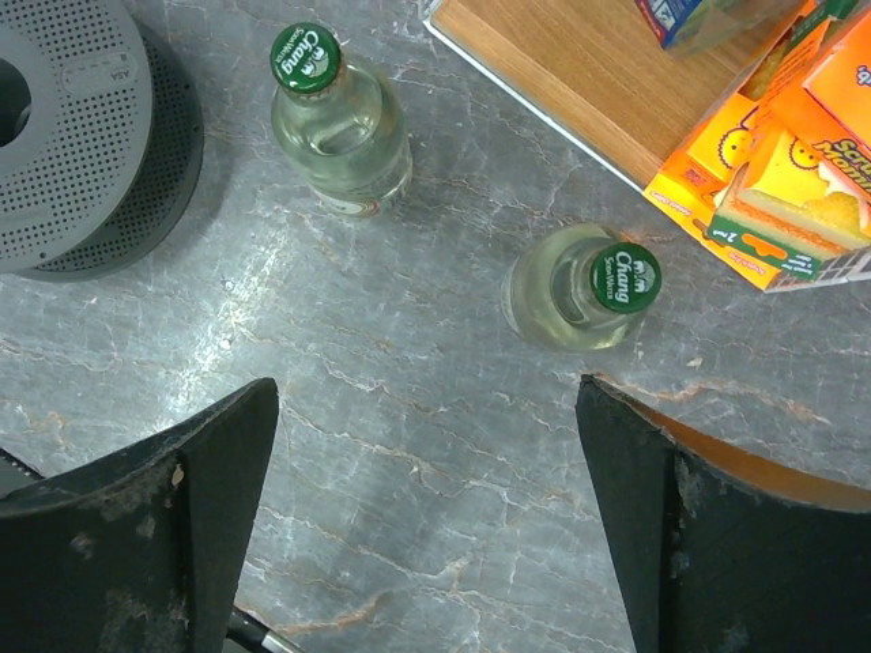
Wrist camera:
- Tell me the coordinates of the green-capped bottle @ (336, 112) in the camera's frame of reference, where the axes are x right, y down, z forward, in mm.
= -41, -90, 223
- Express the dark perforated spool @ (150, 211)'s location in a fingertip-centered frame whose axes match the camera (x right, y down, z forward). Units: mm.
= -193, -98, 214
